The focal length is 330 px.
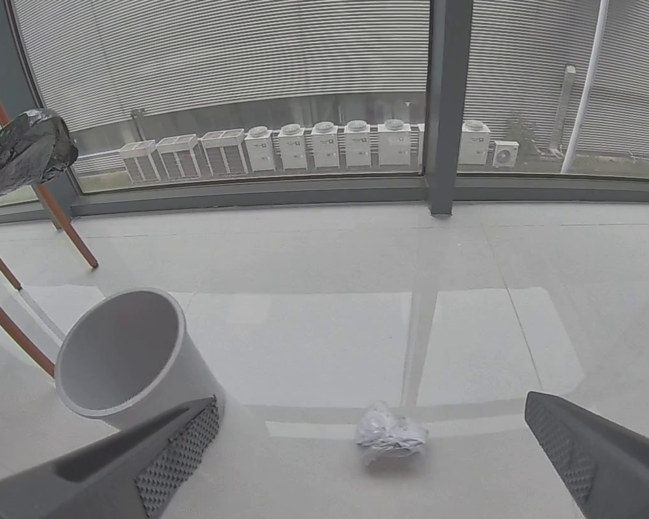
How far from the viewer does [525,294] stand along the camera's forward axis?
68.0 cm

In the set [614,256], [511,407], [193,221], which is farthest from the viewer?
[193,221]

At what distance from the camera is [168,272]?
0.908m

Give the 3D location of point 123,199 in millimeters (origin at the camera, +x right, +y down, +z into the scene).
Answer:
(-767, -216, 1155)

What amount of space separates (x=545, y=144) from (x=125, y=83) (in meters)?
1.392

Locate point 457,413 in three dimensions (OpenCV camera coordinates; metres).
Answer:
(0.230, 0.279, 0.531)

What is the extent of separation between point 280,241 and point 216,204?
1.057 ft

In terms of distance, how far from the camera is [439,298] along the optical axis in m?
0.718

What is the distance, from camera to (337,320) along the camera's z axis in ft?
2.368

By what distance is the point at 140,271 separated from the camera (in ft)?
3.040

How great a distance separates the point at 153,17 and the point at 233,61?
11.41 inches

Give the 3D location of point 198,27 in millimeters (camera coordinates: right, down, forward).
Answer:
(-383, -656, 806)

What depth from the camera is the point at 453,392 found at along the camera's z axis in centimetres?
56.0

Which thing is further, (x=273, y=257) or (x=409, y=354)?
(x=273, y=257)

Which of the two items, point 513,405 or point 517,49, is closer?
point 513,405

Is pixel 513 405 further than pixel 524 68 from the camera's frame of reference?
No

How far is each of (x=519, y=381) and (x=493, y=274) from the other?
28.4cm

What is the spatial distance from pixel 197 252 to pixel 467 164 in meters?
0.881

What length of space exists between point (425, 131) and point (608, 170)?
70.3 centimetres

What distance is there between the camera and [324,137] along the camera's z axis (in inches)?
39.18

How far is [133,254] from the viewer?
992 mm

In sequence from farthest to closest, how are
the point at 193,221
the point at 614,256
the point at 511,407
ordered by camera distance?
the point at 193,221
the point at 614,256
the point at 511,407

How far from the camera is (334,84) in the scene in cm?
88.4
